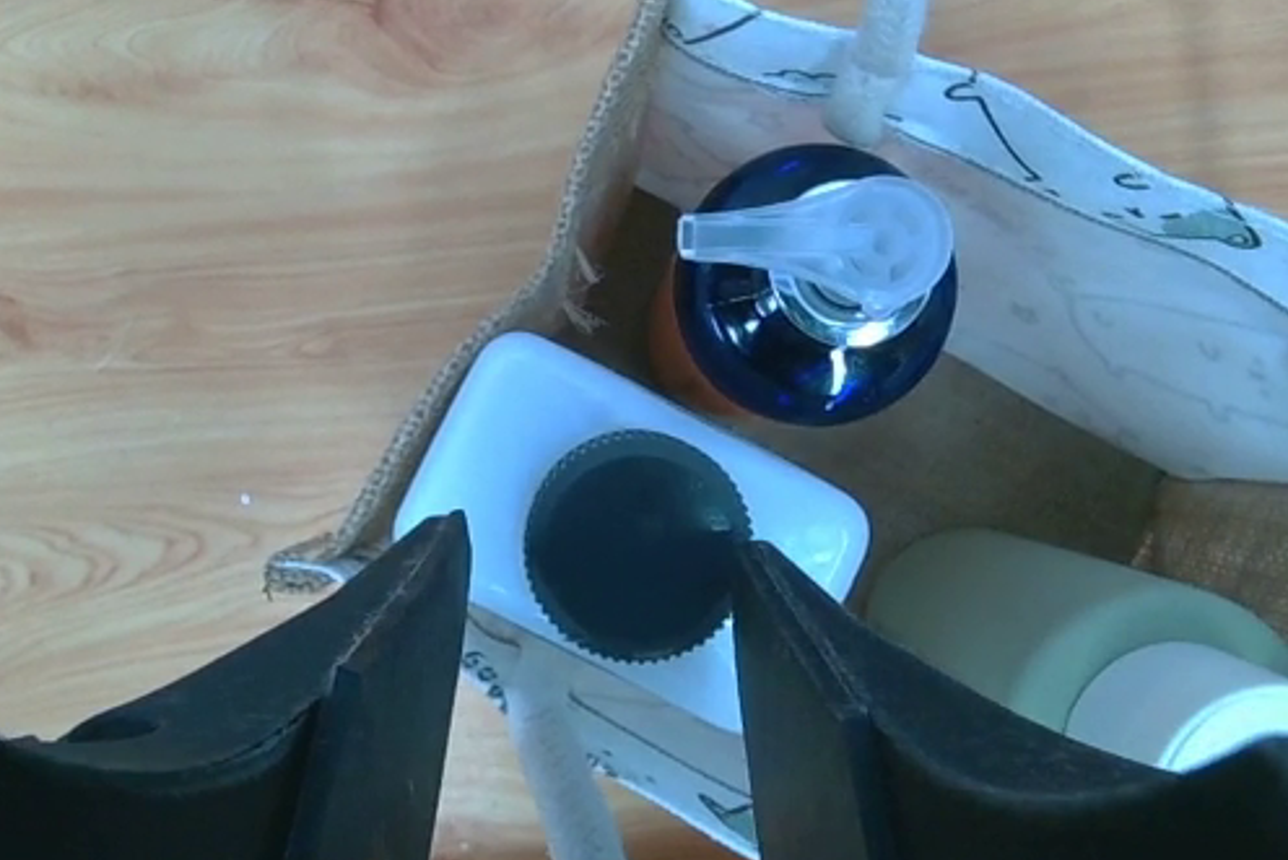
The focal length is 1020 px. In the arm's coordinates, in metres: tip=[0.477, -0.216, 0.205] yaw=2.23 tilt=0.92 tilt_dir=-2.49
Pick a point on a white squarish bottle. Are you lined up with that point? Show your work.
White squarish bottle: pixel (632, 549)
Going straight down, the gripper lands at: (598, 551)
Offset right in the picture: about 0.005 m
Offset up in the picture: about 0.001 m
Picture right, in the arm's axes = (cos(yaw), sin(yaw)) = (cos(2.23), sin(2.23)) = (-0.612, 0.790)
Picture up, in the arm's axes = (-sin(yaw), cos(yaw)) = (-0.790, -0.612)
Move = offset right * picture right + offset up * picture up = 0.005 * (-0.612, 0.790) + 0.001 * (-0.790, -0.612) = (-0.004, 0.003) m
New position = tip + move = (0.477, -0.216) + (-0.004, 0.003) = (0.473, -0.213) m
Length of the move = sqrt((-0.004)^2 + 0.003^2) = 0.005 m
Lined up (within 0.02 m)? 0.005 < 0.02, so yes
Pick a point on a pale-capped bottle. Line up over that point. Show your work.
Pale-capped bottle: pixel (1107, 663)
Going straight down, the gripper lands at: (598, 551)
Offset right in the picture: about 0.105 m
Offset up in the picture: about -0.024 m
Picture right, in the arm's axes = (cos(yaw), sin(yaw)) = (cos(2.23), sin(2.23)) = (-0.612, 0.790)
Picture up, in the arm's axes = (-sin(yaw), cos(yaw)) = (-0.790, -0.612)
Move = offset right * picture right + offset up * picture up = 0.105 * (-0.612, 0.790) + (-0.024) * (-0.790, -0.612) = (-0.045, 0.098) m
New position = tip + move = (0.477, -0.216) + (-0.045, 0.098) = (0.432, -0.118) m
Length of the move = sqrt((-0.045)^2 + 0.098^2) = 0.108 m
Lined up before moving (within 0.02 m)? 0.108 >= 0.02, so no
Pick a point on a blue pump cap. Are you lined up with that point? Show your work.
Blue pump cap: pixel (816, 287)
Going straight down, the gripper lands at: (598, 551)
Offset right in the picture: about 0.034 m
Offset up in the picture: about 0.043 m
Picture right, in the arm's axes = (cos(yaw), sin(yaw)) = (cos(2.23), sin(2.23)) = (-0.612, 0.790)
Picture up, in the arm's axes = (-sin(yaw), cos(yaw)) = (-0.790, -0.612)
Move = offset right * picture right + offset up * picture up = 0.034 * (-0.612, 0.790) + 0.043 * (-0.790, -0.612) = (-0.055, 0.001) m
New position = tip + move = (0.477, -0.216) + (-0.055, 0.001) = (0.422, -0.215) m
Length of the move = sqrt((-0.055)^2 + 0.001^2) = 0.055 m
Lined up (within 0.02 m)? 0.055 >= 0.02, so no
